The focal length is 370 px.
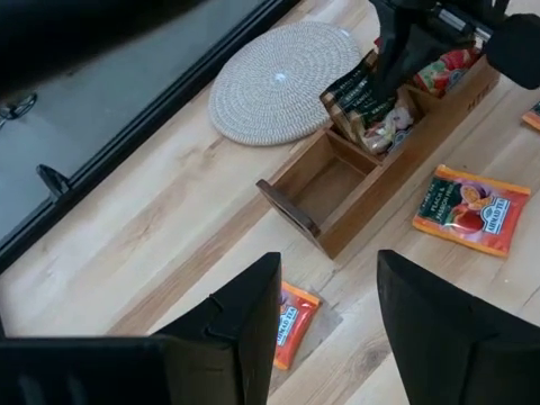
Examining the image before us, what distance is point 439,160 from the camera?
0.325 meters

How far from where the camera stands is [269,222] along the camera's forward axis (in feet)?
1.203

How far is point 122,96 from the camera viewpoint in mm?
2105

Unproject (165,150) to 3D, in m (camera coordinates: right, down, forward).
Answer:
(-0.132, -0.067, 0.477)

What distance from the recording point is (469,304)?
0.068 metres

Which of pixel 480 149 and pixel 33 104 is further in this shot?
pixel 33 104

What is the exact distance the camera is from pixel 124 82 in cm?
215.8

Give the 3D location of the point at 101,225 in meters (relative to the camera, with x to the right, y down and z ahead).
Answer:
(-0.203, 0.028, 0.458)

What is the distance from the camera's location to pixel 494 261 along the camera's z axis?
0.269 metres

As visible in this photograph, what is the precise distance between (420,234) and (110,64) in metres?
2.457

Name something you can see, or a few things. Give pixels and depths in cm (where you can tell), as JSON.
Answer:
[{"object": "round mat", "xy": [279, 82], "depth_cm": 44.5}, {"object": "tray", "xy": [358, 185]}]

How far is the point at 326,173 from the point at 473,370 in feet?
1.007

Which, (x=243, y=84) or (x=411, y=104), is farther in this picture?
(x=243, y=84)

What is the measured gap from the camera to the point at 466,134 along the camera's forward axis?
0.327 m

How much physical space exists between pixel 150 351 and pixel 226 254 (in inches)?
13.26

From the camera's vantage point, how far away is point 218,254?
0.372 meters

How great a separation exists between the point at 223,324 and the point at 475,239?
10.80 inches
